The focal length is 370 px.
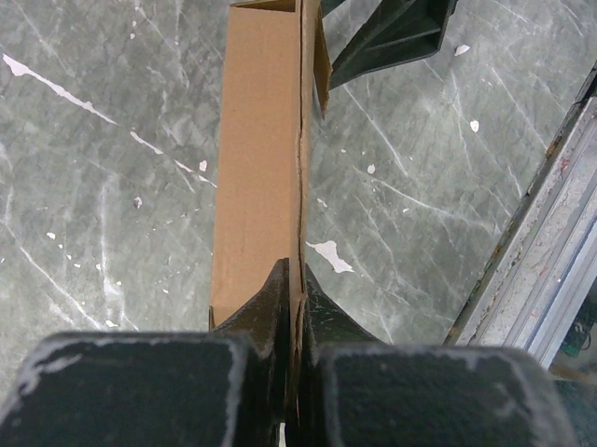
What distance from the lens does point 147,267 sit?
0.29m

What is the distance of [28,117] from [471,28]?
388mm

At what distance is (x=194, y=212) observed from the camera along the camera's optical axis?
0.971 feet

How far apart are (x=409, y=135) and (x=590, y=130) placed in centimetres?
18.4

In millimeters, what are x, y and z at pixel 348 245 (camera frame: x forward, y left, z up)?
(310, -43, -17)

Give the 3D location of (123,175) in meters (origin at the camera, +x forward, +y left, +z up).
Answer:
(0.291, 0.139, 0.040)

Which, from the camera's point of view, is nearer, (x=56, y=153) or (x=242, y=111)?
(x=242, y=111)

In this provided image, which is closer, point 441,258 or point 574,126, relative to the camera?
point 441,258

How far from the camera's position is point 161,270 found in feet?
0.95

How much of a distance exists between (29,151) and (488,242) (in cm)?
39.1

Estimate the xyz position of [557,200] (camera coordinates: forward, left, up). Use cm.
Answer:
(33.6, -24.2, 2.4)

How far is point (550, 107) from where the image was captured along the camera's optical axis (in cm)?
34.0

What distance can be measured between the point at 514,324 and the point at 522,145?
0.16 metres

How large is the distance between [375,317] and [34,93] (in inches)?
12.99

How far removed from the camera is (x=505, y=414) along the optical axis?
30 mm

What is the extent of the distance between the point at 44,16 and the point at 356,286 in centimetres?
33.5

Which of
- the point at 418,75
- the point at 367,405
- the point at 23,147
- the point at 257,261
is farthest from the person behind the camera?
the point at 418,75

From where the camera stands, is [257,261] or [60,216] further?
[60,216]

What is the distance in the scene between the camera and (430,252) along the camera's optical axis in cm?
31.9

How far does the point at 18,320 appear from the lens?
0.28 metres

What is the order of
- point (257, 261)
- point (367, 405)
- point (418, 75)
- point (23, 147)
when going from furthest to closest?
point (418, 75), point (23, 147), point (257, 261), point (367, 405)

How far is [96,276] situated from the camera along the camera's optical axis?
0.28 meters

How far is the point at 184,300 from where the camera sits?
29.2cm
